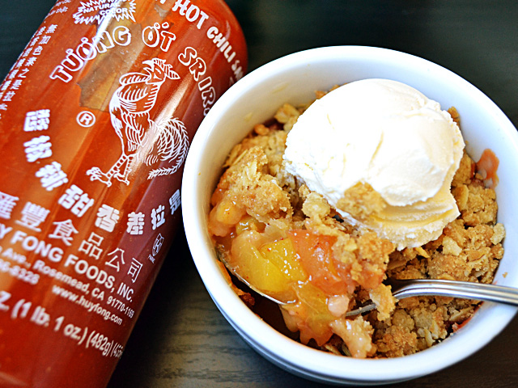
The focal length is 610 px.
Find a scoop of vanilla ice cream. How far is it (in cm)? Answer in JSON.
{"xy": [381, 157], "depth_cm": 16.0}
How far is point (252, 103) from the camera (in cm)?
19.0
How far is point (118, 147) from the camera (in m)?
0.17
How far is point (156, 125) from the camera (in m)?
0.17
